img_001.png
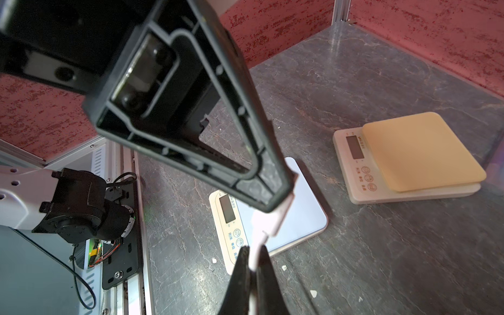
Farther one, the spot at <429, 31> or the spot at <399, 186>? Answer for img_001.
spot at <429, 31>
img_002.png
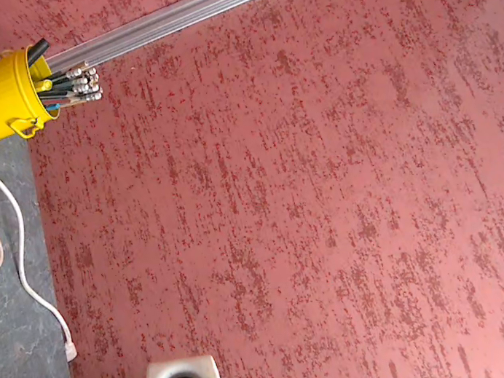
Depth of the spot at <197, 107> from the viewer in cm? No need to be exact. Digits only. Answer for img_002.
85
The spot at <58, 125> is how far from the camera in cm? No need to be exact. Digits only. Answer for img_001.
48
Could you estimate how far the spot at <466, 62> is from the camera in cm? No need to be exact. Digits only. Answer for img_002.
86
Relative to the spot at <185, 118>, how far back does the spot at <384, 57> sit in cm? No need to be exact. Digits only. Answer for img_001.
36
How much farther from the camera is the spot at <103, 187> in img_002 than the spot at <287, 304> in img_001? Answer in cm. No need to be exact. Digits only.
57
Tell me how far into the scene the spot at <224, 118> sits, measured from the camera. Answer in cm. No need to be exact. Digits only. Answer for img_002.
85
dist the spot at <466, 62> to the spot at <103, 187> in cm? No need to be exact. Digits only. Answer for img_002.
59
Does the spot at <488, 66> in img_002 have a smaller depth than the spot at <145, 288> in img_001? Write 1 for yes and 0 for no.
0
